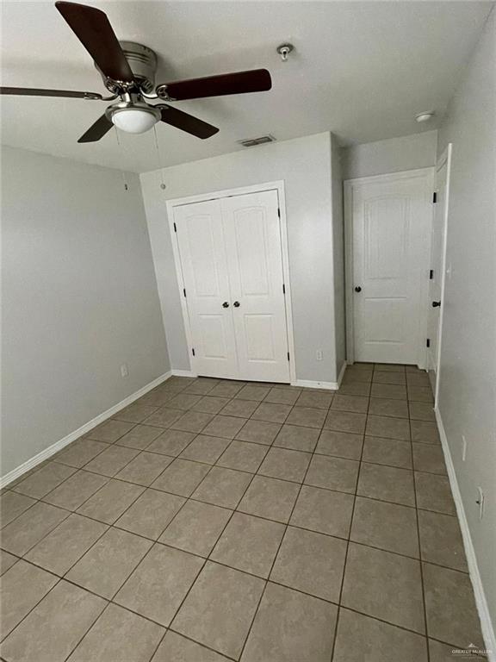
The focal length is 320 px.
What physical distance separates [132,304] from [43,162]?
58.5 inches

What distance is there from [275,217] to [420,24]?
1819mm

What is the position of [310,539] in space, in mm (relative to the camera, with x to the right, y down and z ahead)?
(336, 1120, 1718)

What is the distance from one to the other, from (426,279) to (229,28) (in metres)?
2.96

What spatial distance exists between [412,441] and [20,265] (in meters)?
3.32

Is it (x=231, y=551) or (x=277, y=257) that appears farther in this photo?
(x=277, y=257)

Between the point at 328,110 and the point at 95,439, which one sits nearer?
the point at 328,110

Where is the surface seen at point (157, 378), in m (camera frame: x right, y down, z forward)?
(-1.13, 0.59, 3.95)

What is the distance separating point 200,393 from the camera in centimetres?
363

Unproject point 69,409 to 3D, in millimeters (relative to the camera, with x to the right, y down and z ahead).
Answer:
(-1622, 708, 2895)

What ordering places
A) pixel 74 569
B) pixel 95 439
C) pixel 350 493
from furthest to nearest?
pixel 95 439 > pixel 350 493 > pixel 74 569

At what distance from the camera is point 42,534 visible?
1.93 m

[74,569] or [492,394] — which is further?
[74,569]

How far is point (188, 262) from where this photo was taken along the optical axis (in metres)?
3.68

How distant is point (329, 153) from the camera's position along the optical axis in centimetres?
280

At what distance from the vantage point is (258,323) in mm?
3547

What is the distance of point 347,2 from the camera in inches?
49.5

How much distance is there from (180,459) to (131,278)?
2041mm

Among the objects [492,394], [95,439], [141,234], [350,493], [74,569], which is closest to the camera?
[492,394]

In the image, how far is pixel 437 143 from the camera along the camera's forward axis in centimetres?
306

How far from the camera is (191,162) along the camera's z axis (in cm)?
334

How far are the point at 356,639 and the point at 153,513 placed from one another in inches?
49.6

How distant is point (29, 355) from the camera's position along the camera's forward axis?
256cm
